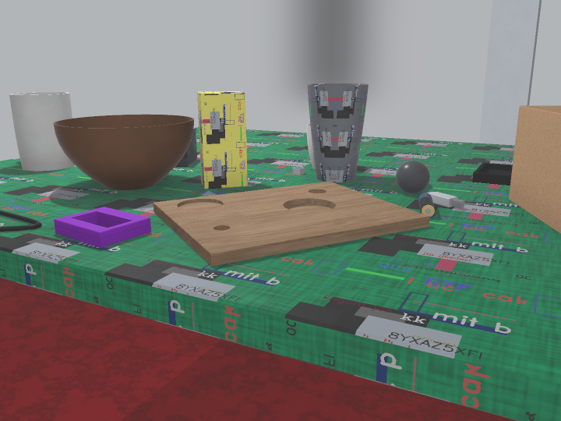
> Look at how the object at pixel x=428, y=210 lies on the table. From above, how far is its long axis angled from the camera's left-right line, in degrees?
79
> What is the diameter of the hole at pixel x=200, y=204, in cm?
5
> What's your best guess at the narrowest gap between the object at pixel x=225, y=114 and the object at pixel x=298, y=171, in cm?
8
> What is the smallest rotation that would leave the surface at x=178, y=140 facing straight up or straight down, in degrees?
75
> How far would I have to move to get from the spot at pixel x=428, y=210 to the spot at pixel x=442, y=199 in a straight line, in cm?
5
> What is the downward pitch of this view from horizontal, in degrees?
15
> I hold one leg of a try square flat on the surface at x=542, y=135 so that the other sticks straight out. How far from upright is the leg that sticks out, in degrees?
90
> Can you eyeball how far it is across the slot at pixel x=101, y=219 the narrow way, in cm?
3
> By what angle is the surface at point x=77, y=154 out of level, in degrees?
65
